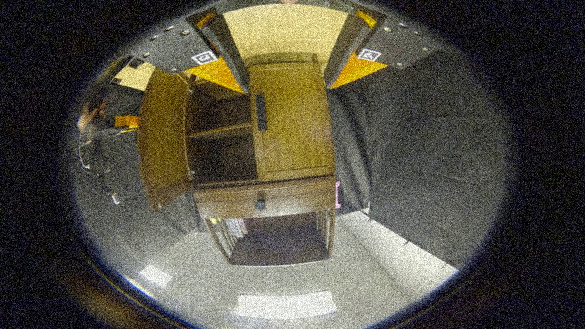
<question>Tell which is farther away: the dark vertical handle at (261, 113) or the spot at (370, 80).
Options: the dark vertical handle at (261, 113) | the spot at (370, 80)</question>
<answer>the spot at (370, 80)</answer>
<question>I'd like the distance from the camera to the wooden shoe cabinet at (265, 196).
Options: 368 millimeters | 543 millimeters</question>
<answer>543 millimeters</answer>
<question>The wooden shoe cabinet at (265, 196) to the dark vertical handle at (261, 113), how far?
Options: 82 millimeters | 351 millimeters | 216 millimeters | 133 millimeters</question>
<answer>351 millimeters</answer>
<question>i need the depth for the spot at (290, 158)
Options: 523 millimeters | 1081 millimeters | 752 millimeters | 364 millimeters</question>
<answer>523 millimeters</answer>
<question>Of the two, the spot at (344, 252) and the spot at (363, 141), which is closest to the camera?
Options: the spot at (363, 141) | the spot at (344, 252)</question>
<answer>the spot at (363, 141)</answer>
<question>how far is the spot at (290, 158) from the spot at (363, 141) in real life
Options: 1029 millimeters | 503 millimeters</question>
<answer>1029 millimeters</answer>
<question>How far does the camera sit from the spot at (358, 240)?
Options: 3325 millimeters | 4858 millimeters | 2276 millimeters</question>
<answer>2276 millimeters</answer>
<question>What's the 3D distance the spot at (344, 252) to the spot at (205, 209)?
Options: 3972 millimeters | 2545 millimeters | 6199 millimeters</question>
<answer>2545 millimeters</answer>
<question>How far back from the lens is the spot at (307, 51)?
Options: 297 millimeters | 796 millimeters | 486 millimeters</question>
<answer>486 millimeters</answer>
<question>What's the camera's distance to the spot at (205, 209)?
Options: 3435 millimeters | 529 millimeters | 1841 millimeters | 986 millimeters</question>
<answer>529 millimeters</answer>
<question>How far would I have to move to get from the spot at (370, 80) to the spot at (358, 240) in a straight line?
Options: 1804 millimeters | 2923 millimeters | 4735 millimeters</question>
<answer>2923 millimeters</answer>
